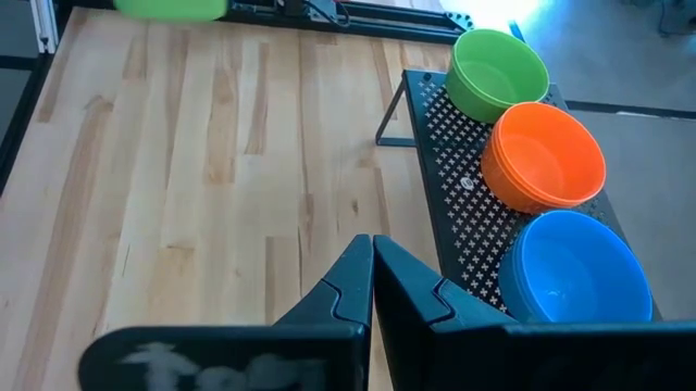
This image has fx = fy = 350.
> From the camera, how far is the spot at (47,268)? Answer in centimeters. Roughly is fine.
40
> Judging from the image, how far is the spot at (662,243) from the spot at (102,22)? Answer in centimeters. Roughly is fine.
246
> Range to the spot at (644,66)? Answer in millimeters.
2547
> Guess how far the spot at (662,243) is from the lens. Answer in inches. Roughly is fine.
72
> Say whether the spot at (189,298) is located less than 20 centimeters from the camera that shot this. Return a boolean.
False
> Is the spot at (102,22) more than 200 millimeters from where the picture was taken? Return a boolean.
True
